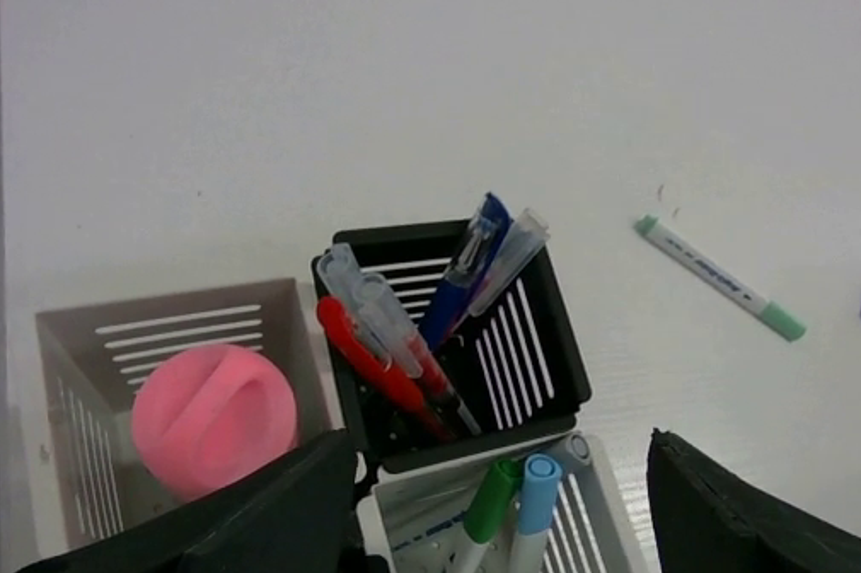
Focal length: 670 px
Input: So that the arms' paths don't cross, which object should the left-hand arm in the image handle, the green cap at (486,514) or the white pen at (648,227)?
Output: the green cap
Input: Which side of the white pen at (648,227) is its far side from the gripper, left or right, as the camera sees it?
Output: right
